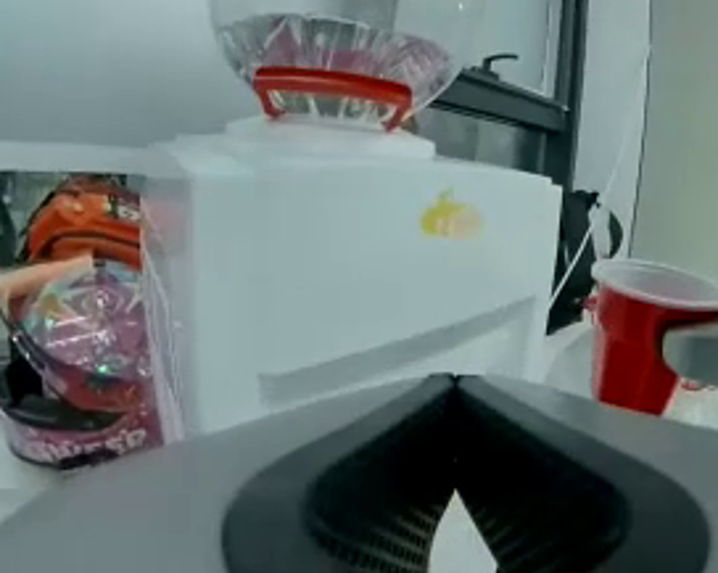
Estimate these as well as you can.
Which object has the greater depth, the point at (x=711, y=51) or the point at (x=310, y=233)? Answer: the point at (x=711, y=51)
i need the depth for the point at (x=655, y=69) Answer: 35.4 inches
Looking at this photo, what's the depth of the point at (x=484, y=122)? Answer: 45.4 inches
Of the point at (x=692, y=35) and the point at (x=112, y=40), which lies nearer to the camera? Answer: the point at (x=112, y=40)
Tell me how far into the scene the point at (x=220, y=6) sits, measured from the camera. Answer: 9.8 inches
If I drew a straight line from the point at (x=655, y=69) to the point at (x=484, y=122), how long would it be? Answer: 23.7 inches
